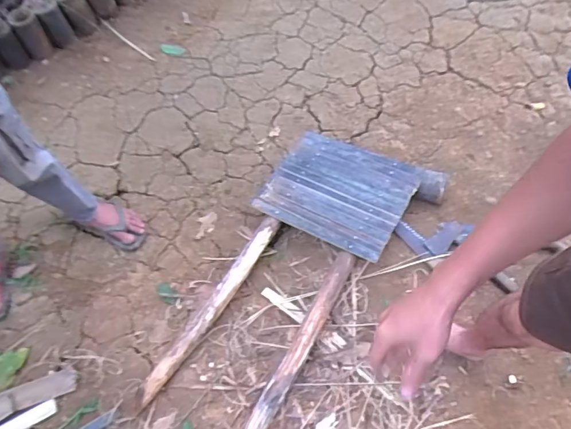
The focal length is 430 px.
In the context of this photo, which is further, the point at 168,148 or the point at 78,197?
the point at 168,148

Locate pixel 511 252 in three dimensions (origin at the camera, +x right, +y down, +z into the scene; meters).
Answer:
(0.226, 0.038, 0.435)

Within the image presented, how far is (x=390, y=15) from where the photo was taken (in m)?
1.876

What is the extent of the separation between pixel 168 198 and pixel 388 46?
1.080 meters

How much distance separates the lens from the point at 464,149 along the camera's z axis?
148.1cm

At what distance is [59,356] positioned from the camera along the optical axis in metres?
1.179

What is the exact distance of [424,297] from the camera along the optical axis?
48.5 centimetres

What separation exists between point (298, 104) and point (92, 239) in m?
0.858

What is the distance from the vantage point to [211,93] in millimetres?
1661

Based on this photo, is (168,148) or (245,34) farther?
(245,34)

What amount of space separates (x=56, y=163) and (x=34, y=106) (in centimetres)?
81.2

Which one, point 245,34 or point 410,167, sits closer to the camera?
point 410,167

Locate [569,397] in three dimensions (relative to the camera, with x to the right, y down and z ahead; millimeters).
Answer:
(735, 474, 1124)

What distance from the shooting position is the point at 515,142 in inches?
58.27

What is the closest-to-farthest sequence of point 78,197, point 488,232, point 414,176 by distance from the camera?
point 488,232 < point 78,197 < point 414,176

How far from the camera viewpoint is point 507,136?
4.904 ft

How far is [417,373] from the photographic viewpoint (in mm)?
489

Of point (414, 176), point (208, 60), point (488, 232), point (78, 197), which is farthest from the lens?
point (208, 60)

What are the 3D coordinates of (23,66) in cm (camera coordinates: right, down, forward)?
(-104.9, -59.4, 174.3)

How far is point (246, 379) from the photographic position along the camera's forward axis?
1.156 meters

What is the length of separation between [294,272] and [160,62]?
1.070 meters

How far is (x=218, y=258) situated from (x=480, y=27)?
1.441m

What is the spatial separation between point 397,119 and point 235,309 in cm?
87.9
